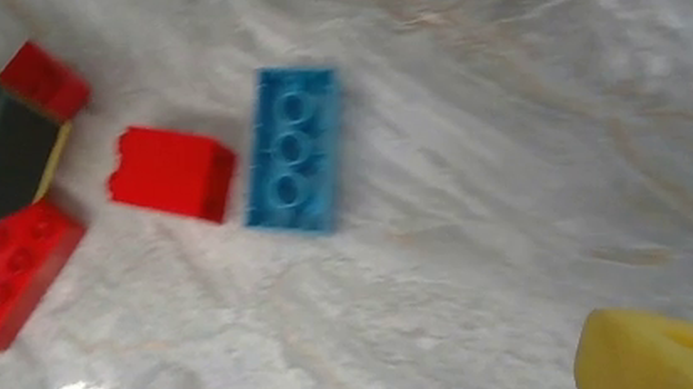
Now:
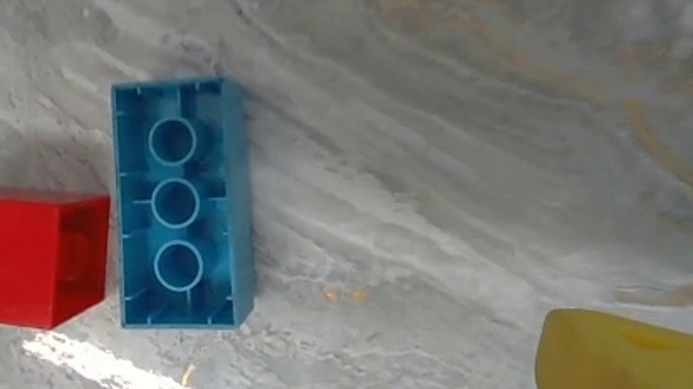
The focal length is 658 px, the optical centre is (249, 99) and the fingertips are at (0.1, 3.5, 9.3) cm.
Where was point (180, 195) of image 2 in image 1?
[292, 144]
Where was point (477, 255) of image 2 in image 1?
[495, 216]
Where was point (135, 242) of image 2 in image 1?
[257, 173]
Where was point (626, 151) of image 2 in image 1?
[606, 153]
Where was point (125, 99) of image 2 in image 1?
[265, 78]
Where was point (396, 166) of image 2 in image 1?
[444, 150]
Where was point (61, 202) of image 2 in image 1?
[214, 139]
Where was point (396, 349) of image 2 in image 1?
[432, 278]
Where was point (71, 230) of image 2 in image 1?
[214, 164]
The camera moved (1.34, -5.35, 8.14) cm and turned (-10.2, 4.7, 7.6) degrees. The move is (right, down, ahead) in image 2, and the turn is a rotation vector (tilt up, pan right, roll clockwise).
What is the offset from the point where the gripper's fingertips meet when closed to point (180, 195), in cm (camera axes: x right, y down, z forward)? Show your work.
Same point in image 1: (292, 144)
Lens distortion: small
Corrected for the turn = (292, 144) rotated by (10.2, -4.7, -7.6) degrees = (236, 24)
Parallax in y = 24 - 195 = -171 px
Pixels from centre = 24 - 99 = -75 px
Depth = (focal length * move down - pixels from centre * move ahead) / parallax = (658 * (-5.35) - (-75) * 8.14) / (-171) = (-3520.3 - (-610.5)) / (-171) = -2909.8 / (-171) = 17.0 cm
Right of the camera = (x - centre x) * depth / focal length = (180 - 249) * 17.0 / 658 = -1.8 cm
Down from the camera = (y - centre y) * depth / focal length = (195 - 99) * 17.0 / 658 = 2.5 cm
From the fingertips = (right, down, depth) - fingertips = (-1.8, 2.5, 17.0) - (0.1, 3.5, 9.3) = (-1.9, -1.0, 7.7) cm
Between the fingers? no
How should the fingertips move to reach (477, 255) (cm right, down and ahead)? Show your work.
Same point in image 1: (495, 216)
Lens distortion: small
Corrected for the turn = (495, 216) rotated by (10.2, -4.7, -7.6) degrees = (438, 68)
Parallax in y = 68 - 255 = -187 px
Pixels from centre = 68 - 99 = -31 px
Depth = (focal length * move down - pixels from centre * move ahead) / parallax = (658 * (-5.35) - (-31) * 8.14) / (-187) = (-3520.3 - (-252.34)) / (-187) = -3267.96 / (-187) = 17.5 cm
Right of the camera = (x - centre x) * depth / focal length = (477 - 249) * 17.5 / 658 = 6.1 cm
Down from the camera = (y - centre y) * depth / focal length = (255 - 99) * 17.5 / 658 = 4.1 cm
From the fingertips = (right, down, depth) - fingertips = (6.1, 4.1, 17.5) - (0.1, 3.5, 9.3) = (6.0, 0.6, 8.2) cm
Between the fingers? no
